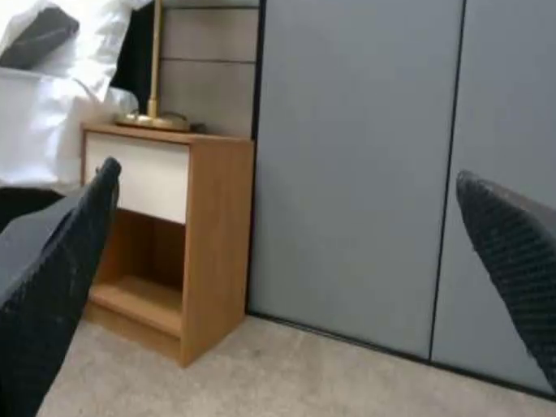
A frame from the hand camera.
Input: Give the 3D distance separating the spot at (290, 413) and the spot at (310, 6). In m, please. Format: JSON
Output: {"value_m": 0.805}
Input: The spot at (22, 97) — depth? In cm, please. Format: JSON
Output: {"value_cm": 86.5}
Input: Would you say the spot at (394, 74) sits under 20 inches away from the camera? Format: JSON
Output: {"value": false}
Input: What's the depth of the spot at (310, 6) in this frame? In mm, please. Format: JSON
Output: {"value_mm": 1119}
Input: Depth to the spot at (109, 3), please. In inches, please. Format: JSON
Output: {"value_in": 44.6}
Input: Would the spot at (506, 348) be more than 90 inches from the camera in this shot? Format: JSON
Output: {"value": false}
